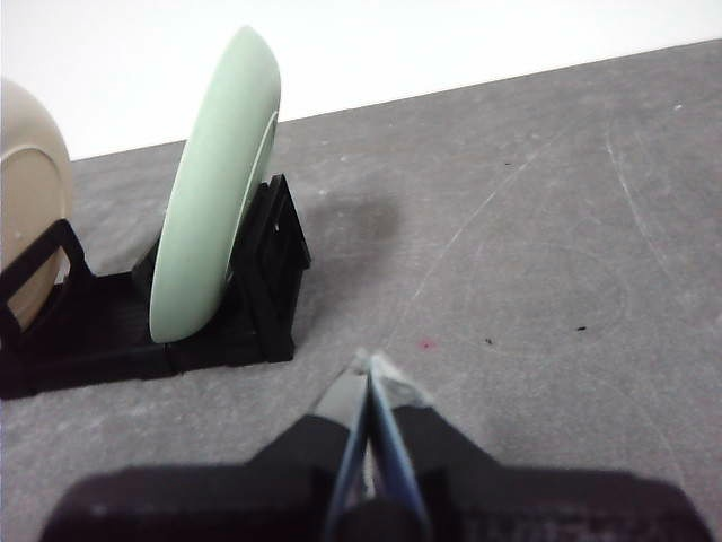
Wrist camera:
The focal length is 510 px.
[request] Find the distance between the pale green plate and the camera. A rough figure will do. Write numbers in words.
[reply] two hundred thirty-eight millimetres
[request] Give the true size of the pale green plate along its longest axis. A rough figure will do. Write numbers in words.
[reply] one hundred seventy-five millimetres
